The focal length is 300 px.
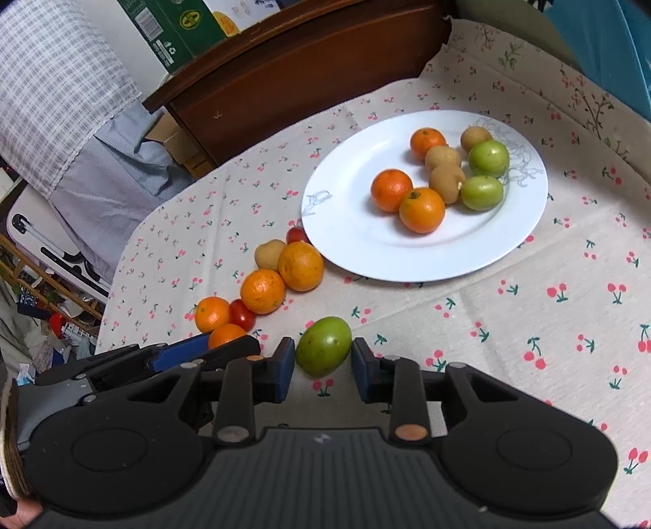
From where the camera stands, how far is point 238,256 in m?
0.28

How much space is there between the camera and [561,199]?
0.17 metres

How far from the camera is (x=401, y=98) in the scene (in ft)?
1.08

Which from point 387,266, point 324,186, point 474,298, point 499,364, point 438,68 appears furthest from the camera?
point 438,68

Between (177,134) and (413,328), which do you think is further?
(177,134)

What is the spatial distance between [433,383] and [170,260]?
341 mm

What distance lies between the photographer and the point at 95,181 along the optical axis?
1.693ft

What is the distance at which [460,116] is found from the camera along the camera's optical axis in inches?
9.64

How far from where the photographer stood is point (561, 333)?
0.406 feet

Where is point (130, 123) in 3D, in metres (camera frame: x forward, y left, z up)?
(0.533, 0.441, 0.347)

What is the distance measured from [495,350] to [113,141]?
731mm

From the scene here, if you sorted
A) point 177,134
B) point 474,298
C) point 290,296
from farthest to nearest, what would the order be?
1. point 177,134
2. point 290,296
3. point 474,298

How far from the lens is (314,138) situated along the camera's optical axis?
35.2cm

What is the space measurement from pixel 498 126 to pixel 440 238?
0.447 feet

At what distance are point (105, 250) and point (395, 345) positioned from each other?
742 mm

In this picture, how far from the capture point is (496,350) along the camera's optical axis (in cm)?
13.8

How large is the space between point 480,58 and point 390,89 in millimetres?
134

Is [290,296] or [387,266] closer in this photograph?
[387,266]

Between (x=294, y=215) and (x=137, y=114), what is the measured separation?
59.6 cm

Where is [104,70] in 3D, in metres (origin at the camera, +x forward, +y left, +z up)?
(0.444, 0.506, 0.474)

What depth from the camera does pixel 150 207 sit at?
0.60 metres

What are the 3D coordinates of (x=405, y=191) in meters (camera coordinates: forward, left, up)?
(0.204, -0.059, 0.059)

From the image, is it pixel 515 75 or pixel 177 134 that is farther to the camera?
pixel 177 134
